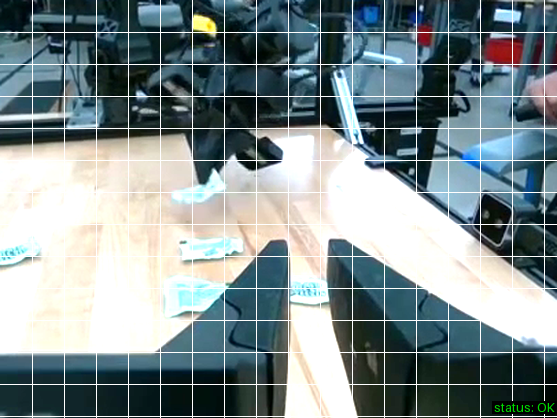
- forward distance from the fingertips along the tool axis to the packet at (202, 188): 15.4 inches
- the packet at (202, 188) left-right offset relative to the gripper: Left: 3.3 inches
